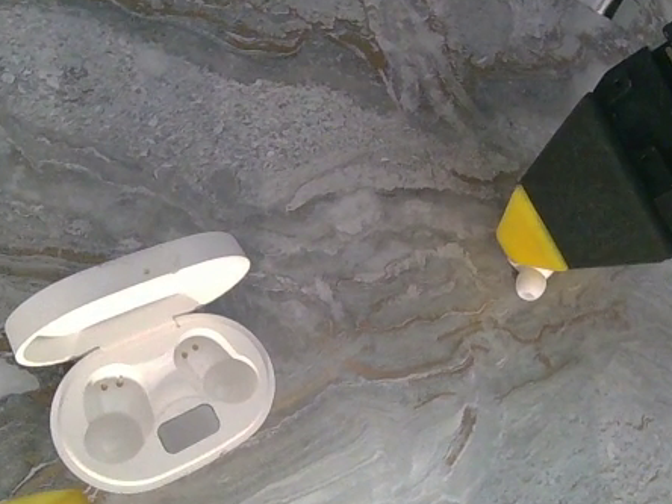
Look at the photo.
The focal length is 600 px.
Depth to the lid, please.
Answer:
13.3 centimeters
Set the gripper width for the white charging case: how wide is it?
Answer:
5.3 centimeters
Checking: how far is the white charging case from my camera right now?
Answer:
15.9 centimeters
